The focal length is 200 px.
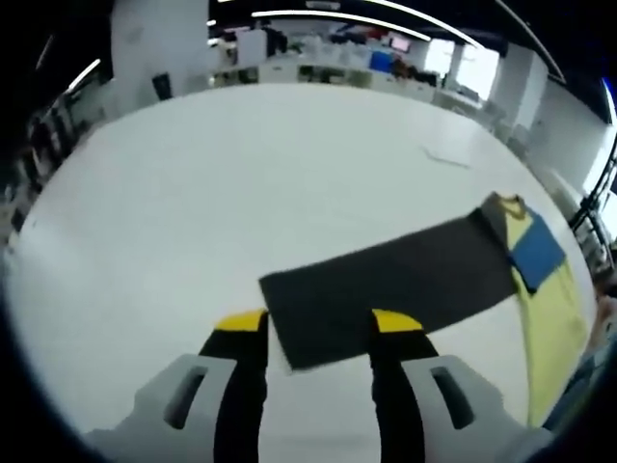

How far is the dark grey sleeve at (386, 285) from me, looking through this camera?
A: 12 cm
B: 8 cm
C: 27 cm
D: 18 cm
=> D: 18 cm
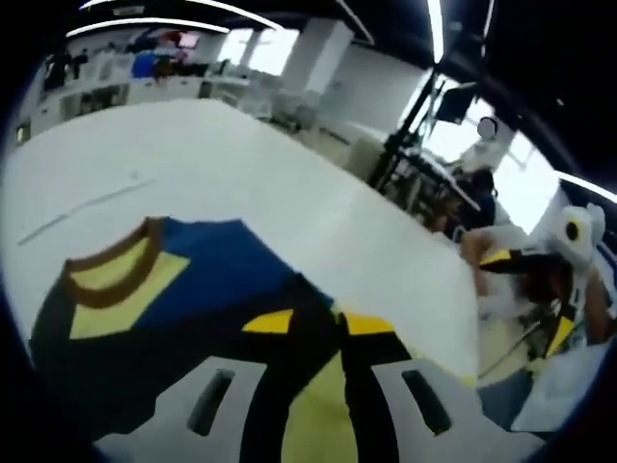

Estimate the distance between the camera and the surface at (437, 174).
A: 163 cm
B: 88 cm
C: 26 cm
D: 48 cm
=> D: 48 cm
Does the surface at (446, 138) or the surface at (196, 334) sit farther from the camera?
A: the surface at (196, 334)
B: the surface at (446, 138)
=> B: the surface at (446, 138)
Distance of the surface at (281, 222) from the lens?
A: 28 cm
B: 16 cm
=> A: 28 cm
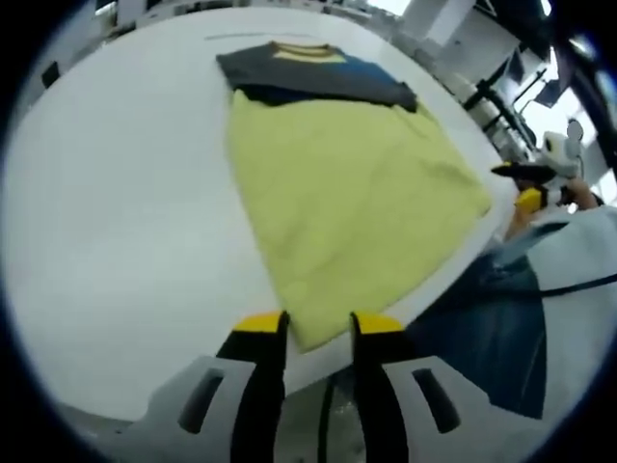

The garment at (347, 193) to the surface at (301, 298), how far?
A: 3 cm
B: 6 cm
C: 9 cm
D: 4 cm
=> C: 9 cm
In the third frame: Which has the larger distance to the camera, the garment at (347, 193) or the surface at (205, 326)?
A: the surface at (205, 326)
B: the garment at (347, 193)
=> B: the garment at (347, 193)
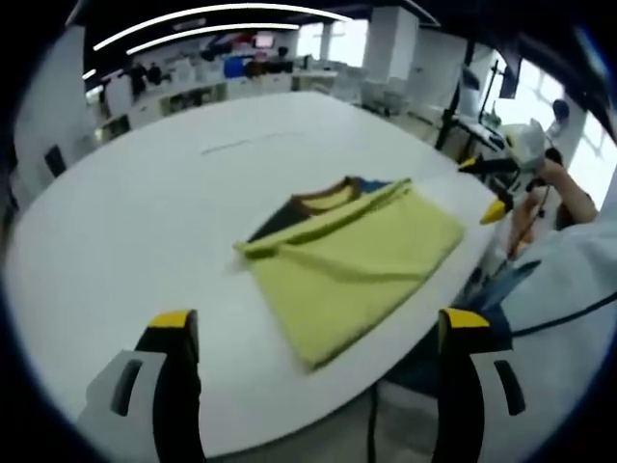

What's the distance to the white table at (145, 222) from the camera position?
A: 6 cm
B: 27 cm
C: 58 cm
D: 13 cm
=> B: 27 cm
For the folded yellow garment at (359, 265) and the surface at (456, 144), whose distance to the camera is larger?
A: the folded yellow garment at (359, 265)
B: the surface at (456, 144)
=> B: the surface at (456, 144)
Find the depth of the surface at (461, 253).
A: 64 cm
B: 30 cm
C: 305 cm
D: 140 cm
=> B: 30 cm
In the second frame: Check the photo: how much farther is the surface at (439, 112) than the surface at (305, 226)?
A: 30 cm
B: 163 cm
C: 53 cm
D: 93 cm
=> D: 93 cm
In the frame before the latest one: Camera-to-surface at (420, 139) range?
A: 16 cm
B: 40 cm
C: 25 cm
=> C: 25 cm
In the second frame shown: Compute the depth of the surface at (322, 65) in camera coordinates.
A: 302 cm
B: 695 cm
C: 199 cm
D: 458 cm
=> A: 302 cm
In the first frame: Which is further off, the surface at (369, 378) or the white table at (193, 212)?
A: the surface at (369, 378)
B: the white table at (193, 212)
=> B: the white table at (193, 212)
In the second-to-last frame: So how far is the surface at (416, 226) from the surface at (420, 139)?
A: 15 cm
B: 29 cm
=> A: 15 cm
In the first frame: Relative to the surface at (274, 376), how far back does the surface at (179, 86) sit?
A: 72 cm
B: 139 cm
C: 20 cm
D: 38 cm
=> B: 139 cm
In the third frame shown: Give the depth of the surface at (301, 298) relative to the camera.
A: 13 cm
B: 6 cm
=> A: 13 cm
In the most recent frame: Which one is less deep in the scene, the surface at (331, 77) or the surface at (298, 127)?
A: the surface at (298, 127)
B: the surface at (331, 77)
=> A: the surface at (298, 127)
